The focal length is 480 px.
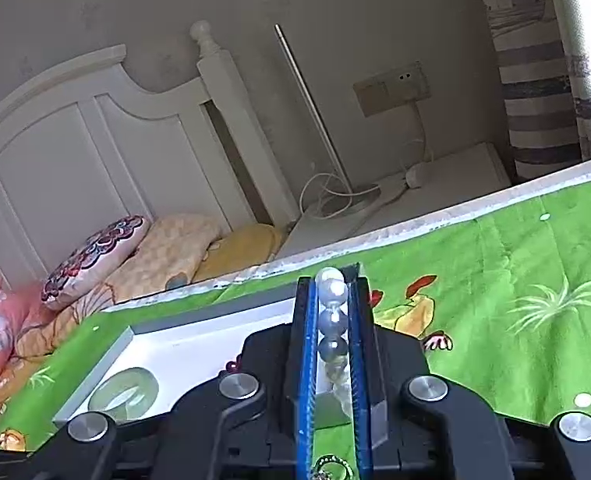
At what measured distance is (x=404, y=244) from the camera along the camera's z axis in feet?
1.645

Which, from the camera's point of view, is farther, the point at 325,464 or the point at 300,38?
the point at 300,38

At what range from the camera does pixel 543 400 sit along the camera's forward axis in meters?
0.237

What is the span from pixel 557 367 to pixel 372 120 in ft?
3.235

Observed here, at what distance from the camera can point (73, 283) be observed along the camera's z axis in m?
1.105

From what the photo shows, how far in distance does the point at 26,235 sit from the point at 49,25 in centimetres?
79.4

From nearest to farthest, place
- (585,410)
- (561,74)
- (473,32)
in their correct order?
(585,410)
(561,74)
(473,32)

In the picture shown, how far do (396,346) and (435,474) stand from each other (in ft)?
0.105

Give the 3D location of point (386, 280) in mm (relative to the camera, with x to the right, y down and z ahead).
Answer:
(86, 39, 454)

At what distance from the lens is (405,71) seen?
3.572 ft

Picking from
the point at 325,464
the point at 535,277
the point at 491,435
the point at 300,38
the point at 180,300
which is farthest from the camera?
the point at 300,38

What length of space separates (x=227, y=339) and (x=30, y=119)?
1.321 metres

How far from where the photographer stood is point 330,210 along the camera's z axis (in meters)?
1.157

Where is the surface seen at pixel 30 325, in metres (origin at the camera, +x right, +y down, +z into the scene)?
(-0.785, 0.274, 1.264)

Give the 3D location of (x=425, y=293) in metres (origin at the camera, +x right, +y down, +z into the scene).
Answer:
(0.110, 0.047, 0.401)

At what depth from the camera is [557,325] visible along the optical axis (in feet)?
0.929

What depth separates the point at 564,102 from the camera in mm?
703

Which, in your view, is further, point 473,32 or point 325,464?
point 473,32

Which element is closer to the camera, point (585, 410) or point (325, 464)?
point (585, 410)

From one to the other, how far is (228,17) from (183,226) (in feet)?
1.870

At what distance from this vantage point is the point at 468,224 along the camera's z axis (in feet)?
1.544

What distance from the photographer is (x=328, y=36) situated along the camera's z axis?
1.096 meters

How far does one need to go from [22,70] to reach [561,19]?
1.591 meters
